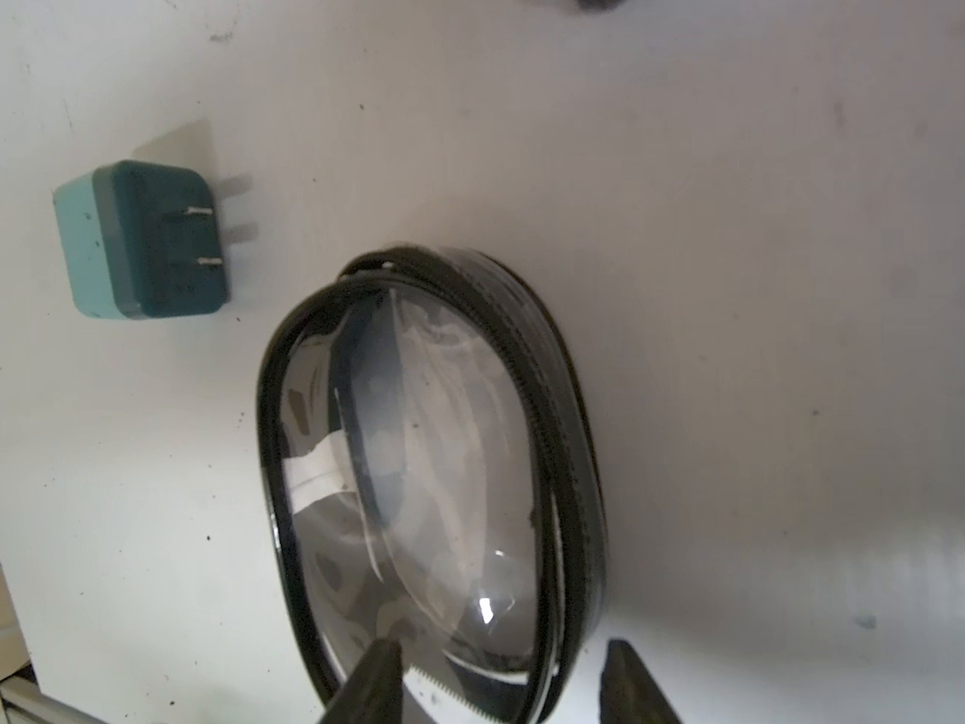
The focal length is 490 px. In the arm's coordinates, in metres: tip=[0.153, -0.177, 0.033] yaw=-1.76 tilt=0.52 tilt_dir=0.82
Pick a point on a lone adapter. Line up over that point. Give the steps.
Lone adapter: pixel (142, 252)
Spot straight below the gripper: (526, 625)
Gap right in the picture ≈ -0.114 m
Gap up in the picture ≈ 0.076 m
Picture right, in the arm's axes = (cos(yaw), sin(yaw)) = (cos(-1.76), sin(-1.76)) = (-0.188, -0.982)
Picture up, in the arm's axes = (-sin(yaw), cos(yaw)) = (0.982, -0.188)
Move = gap right * picture right + gap up * picture up = -0.114 * (-0.188, -0.982) + 0.076 * (0.982, -0.188) = (0.096, 0.098) m
Goal = tip + move = (0.153, -0.177) + (0.096, 0.098) = (0.249, -0.079) m
Length of the move = sqrt(0.096^2 + 0.098^2) = 0.137 m
Lined up to begin with (within 0.02 m)? 0.137 >= 0.02, so no
